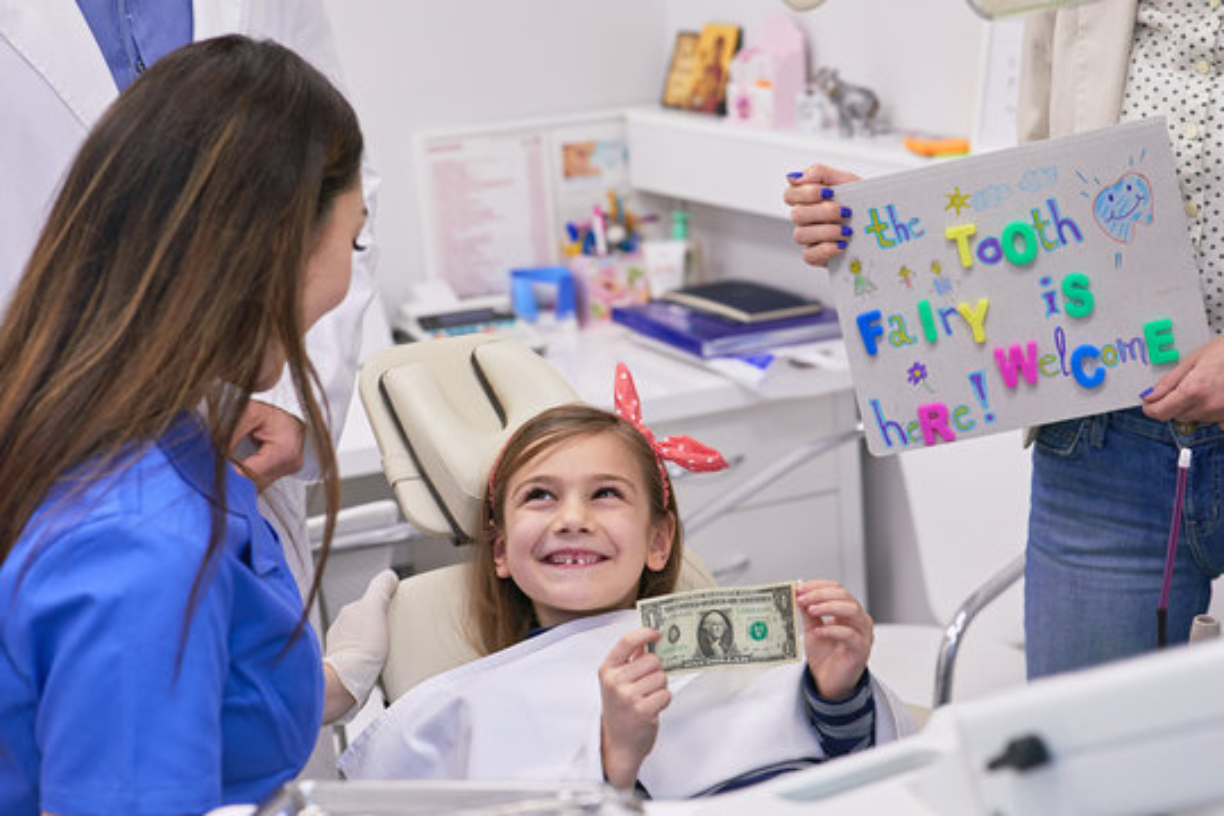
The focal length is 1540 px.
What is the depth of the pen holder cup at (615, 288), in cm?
337.3
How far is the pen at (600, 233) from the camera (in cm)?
345.5
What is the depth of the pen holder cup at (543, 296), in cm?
336.9
